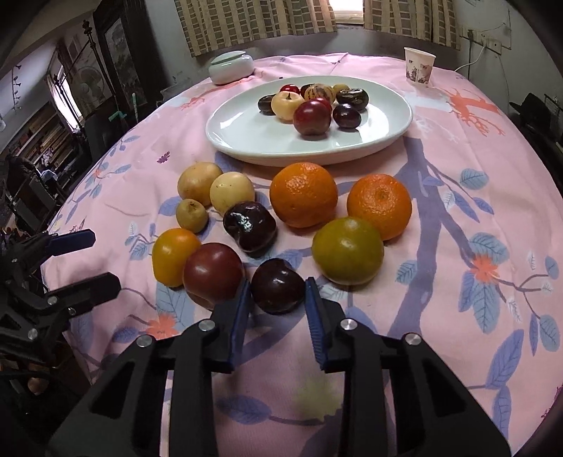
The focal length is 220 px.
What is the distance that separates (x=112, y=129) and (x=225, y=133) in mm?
1961

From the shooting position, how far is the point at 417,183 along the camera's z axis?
15.9 centimetres

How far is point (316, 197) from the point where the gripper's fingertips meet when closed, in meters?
0.061

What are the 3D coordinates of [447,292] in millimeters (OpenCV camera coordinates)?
(106, 40, 102)

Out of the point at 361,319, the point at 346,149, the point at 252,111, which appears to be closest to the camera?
the point at 361,319

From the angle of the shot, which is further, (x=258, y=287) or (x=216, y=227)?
(x=216, y=227)

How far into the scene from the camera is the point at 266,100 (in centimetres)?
26.4

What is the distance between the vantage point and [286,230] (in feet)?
0.517

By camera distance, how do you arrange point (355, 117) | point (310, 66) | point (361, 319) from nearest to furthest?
point (361, 319) → point (355, 117) → point (310, 66)

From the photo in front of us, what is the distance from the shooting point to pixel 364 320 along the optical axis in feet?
0.360

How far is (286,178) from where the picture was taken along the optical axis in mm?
138

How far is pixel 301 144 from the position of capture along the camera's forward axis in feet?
0.708

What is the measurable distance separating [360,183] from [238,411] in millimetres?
154

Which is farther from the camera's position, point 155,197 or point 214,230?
point 155,197

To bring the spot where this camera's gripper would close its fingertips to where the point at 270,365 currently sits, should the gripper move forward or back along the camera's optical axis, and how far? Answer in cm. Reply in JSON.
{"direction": "back", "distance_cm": 2.8}

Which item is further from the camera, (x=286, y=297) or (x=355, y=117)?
(x=355, y=117)

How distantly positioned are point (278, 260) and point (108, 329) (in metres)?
0.147

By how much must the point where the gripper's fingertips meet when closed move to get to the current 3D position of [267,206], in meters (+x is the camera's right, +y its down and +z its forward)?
(-0.011, -0.055, 0.046)

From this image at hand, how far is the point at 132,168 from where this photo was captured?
0.294 metres

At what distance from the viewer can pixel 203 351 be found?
2.52 inches

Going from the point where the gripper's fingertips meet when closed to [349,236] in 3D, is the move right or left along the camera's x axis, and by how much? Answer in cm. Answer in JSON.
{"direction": "right", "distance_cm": 3.6}

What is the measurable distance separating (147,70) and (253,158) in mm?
1757

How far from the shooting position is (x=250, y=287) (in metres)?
0.119

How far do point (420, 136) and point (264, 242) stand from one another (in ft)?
0.724

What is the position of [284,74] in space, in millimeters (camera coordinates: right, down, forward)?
(15, -388, 438)

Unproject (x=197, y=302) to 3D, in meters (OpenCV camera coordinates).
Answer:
(-0.050, 0.045, 0.122)

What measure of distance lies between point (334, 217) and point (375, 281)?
0.057m
